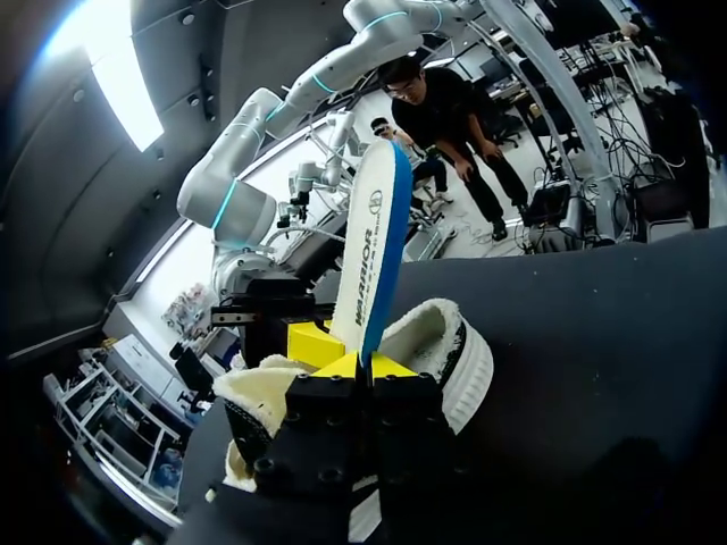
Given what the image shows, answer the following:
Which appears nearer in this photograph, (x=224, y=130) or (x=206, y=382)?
(x=206, y=382)

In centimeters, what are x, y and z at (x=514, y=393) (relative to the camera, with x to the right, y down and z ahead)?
(9.0, 7.7, 11.0)

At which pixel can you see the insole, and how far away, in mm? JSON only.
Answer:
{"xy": [373, 244], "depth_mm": 102}

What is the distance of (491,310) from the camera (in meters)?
0.176

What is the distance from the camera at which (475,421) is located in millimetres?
114

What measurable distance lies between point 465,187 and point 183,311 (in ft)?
16.889

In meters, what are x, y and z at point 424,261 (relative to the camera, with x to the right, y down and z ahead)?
(0.081, -0.007, 0.327)

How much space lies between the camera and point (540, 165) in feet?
5.630

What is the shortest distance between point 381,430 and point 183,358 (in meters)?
3.614

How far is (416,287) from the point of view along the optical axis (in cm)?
28.9

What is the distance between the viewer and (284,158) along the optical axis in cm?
449.6

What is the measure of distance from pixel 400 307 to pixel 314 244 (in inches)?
39.84

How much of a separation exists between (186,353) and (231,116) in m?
3.486

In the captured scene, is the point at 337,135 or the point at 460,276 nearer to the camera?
the point at 460,276

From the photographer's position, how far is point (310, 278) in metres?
1.239

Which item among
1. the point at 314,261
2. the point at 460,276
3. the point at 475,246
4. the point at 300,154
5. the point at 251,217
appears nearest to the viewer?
the point at 460,276

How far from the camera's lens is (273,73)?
2.828m

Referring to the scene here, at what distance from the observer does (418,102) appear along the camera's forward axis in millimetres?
913
